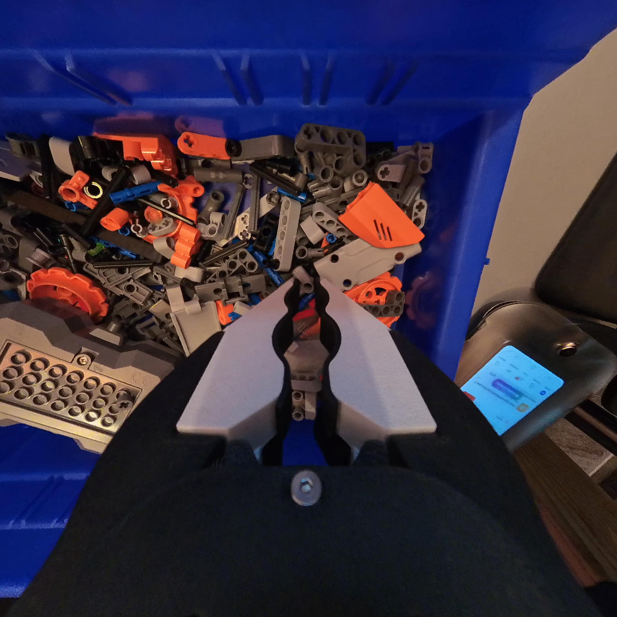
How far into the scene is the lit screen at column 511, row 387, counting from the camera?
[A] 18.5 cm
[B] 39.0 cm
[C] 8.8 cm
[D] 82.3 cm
A

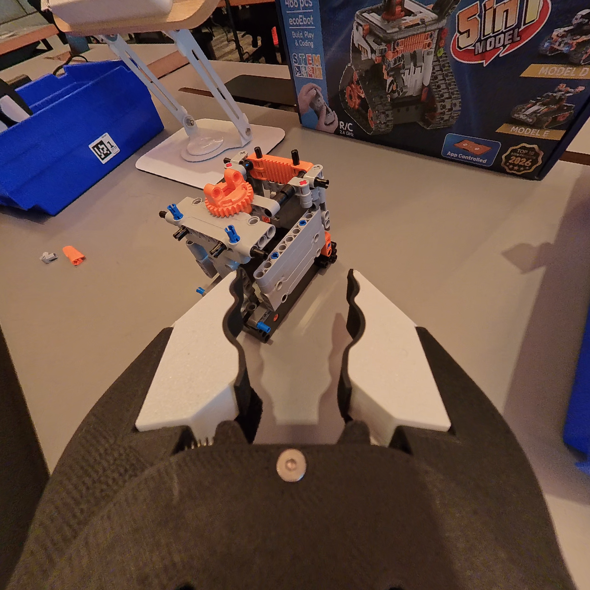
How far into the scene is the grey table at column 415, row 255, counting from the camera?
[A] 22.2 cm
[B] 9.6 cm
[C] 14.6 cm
A

